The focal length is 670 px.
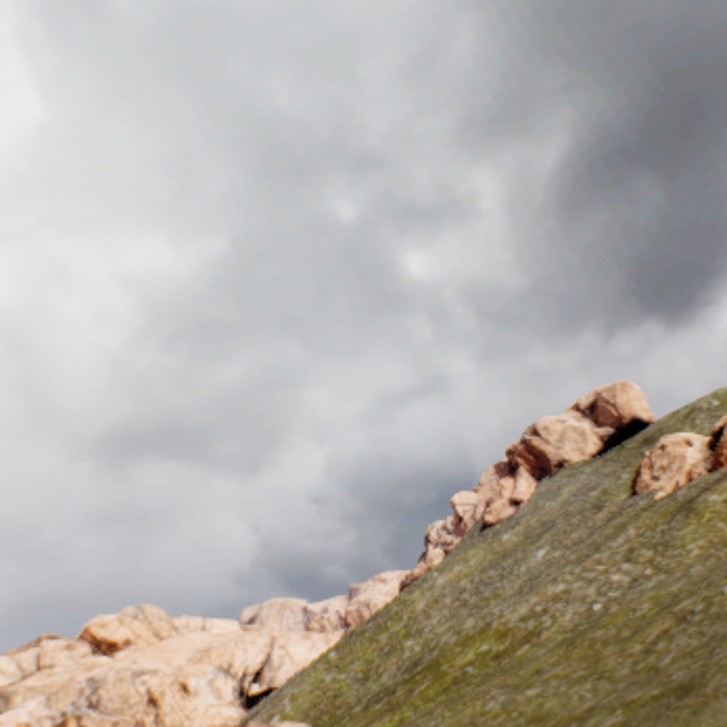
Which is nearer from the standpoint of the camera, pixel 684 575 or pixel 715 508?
pixel 684 575

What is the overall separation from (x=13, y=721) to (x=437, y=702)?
1989 inches

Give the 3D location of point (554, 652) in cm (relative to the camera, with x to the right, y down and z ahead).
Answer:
(1011, 1537, 3393)

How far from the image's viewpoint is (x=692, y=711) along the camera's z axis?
14168 millimetres

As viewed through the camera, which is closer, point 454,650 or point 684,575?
point 684,575

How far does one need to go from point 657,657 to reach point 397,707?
27416mm

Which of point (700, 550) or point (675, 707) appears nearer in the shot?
point (675, 707)

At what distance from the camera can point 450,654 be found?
52.7 meters

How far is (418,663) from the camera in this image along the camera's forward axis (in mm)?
62200

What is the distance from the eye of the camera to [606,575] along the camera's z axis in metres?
51.8

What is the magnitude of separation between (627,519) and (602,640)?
1586 inches

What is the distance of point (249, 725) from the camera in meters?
63.2

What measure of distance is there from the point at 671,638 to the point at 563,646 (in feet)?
33.3

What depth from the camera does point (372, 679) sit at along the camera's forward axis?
229 ft

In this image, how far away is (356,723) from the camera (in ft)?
162

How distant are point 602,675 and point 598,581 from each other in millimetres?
27254

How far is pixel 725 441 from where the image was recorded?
214 ft

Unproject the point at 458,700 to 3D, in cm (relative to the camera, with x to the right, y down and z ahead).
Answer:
(524, 1851, 3522)

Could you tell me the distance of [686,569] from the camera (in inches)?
1654

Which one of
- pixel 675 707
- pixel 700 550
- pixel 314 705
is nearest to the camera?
pixel 675 707

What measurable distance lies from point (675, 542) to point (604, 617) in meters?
13.9

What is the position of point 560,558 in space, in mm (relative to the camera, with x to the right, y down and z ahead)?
(21246, 21217, 69511)

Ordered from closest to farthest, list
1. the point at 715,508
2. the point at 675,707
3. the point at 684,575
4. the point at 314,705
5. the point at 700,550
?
the point at 675,707
the point at 684,575
the point at 700,550
the point at 715,508
the point at 314,705
